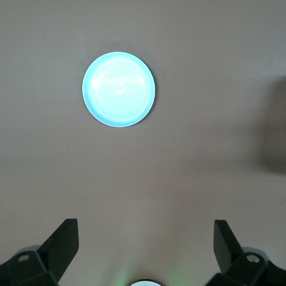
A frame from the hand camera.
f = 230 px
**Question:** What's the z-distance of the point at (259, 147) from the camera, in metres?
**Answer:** Around 0.585 metres

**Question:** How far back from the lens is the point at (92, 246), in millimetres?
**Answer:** Around 701 millimetres

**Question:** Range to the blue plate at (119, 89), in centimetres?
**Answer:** Around 59.5 centimetres

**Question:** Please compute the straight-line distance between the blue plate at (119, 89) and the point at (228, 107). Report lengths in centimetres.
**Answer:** Around 28.0 centimetres

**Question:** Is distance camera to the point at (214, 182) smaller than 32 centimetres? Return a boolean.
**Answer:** False

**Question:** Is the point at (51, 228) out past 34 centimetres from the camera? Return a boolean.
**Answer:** True

